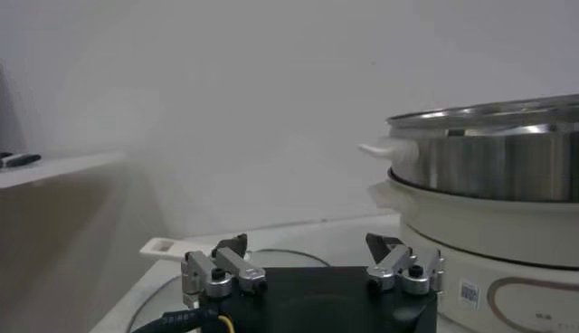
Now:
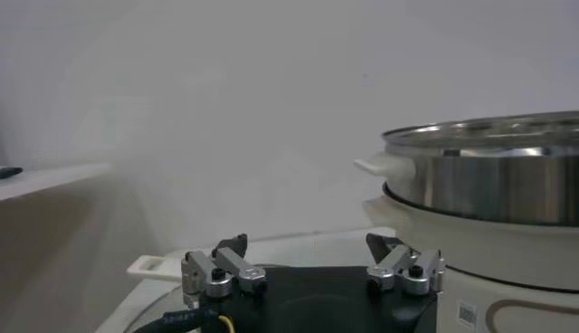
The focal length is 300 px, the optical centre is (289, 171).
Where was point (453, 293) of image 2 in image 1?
[455, 273]
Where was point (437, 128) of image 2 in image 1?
[444, 113]
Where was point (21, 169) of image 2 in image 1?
[39, 156]
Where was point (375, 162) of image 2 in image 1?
[380, 145]
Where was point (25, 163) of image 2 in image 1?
[42, 151]
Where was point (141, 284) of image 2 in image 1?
[156, 264]
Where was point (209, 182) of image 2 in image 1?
[218, 169]
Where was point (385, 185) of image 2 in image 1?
[390, 169]
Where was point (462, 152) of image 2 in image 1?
[467, 132]
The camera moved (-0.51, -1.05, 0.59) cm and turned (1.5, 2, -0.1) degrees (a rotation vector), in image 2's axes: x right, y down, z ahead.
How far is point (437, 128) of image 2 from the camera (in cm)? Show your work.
Same point in image 1: (444, 113)
Lens distortion: small
Without the rotation = (444, 113) rotated by (-1.5, -2, 0.1) degrees = (430, 122)
Disparity in x = 430 − 437 = -7 px, too small to triangulate
Depth ≈ 45.0 cm
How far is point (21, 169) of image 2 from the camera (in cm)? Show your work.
Same point in image 1: (39, 156)
Lens distortion: small
Without the rotation = (39, 156) rotated by (-1.5, -2, 0.1) degrees = (21, 163)
Disparity in y = 163 − 169 = -6 px, too small to triangulate
Depth ≈ 49.4 cm
